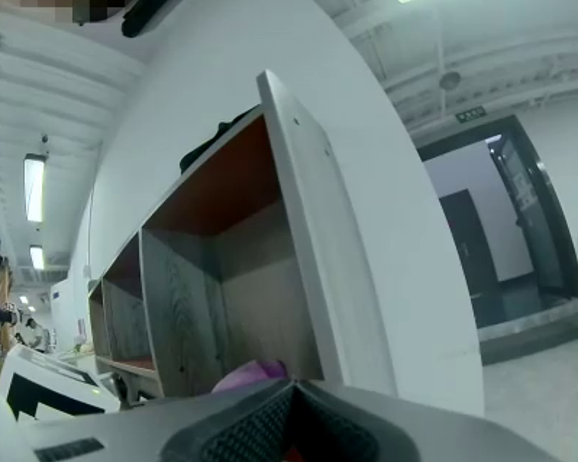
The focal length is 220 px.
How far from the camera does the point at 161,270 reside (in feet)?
0.960

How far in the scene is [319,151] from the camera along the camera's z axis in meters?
0.221

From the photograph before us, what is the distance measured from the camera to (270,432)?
0.067 metres

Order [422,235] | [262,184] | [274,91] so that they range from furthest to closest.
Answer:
[262,184] → [422,235] → [274,91]

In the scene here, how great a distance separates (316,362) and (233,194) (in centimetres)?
24.5

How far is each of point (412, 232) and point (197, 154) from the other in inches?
12.53

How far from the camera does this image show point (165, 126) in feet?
2.166

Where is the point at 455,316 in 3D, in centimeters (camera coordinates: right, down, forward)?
(16.7, 7.9, 17.3)

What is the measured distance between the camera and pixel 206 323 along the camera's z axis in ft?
1.041

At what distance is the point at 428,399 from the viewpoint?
16.4 centimetres

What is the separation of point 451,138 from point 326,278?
350.2 centimetres

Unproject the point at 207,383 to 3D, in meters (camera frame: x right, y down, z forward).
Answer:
(-0.126, 0.226, 0.270)

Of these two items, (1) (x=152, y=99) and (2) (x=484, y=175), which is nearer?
(1) (x=152, y=99)

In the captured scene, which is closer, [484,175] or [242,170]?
[242,170]

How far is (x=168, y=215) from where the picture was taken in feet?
0.935

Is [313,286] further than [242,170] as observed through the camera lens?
No

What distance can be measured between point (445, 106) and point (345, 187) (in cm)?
274.9

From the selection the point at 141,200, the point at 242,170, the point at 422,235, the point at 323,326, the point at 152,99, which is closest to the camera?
the point at 323,326

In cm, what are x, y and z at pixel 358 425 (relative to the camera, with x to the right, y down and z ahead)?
(2.3, 6.2, 5.2)

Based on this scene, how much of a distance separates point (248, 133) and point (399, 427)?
0.714 feet

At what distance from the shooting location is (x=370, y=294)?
0.199 metres

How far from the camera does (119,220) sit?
0.842 meters

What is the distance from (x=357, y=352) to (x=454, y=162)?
372.2 cm
